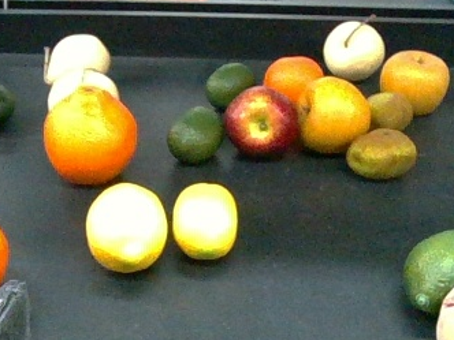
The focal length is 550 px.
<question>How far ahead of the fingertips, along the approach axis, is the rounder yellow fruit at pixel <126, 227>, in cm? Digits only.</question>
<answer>29.1</answer>
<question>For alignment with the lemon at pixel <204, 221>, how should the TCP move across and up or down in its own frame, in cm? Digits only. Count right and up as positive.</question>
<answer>[-0.7, -19.8]</answer>
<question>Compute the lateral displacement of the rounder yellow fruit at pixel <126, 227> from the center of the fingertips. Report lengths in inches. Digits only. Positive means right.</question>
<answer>-2.8</answer>
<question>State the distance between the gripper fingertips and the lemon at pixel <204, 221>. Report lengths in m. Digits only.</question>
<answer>0.372</answer>
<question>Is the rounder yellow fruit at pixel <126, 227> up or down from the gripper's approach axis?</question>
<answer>down</answer>
